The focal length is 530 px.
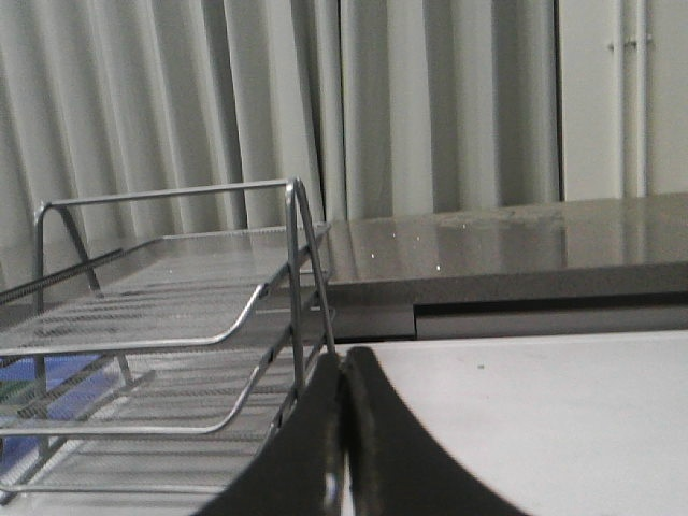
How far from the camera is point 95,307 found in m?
0.544

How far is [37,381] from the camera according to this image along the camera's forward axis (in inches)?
19.83

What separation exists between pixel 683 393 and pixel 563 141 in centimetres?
72.4

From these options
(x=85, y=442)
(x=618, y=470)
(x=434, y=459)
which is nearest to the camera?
(x=434, y=459)

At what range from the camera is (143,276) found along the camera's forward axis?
65.4cm

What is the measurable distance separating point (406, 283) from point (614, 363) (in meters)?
0.270

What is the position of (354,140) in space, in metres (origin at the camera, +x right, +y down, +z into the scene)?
(0.032, -0.247, 1.239)

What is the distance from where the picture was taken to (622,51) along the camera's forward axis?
1075mm

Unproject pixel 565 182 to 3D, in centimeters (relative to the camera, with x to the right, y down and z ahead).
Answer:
(50.0, -14.1, 118.2)

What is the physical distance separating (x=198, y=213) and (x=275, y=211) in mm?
206

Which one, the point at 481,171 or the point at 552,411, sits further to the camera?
the point at 481,171

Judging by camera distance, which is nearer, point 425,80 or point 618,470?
point 618,470

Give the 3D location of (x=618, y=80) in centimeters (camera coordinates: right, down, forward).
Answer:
(56.8, -33.8, 109.1)

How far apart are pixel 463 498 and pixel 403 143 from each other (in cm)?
123.7

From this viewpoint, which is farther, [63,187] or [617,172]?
[63,187]

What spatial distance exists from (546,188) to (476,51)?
1.108ft

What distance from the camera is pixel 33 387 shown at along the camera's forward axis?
19.67 inches

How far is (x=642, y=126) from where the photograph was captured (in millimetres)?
1120

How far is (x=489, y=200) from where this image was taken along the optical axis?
4.042 ft

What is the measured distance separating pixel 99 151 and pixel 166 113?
23.5cm

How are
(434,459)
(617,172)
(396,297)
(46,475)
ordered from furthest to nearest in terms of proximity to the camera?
(617,172) > (396,297) > (46,475) > (434,459)

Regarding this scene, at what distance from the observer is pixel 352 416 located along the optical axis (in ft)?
0.283

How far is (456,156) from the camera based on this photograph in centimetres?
126.0
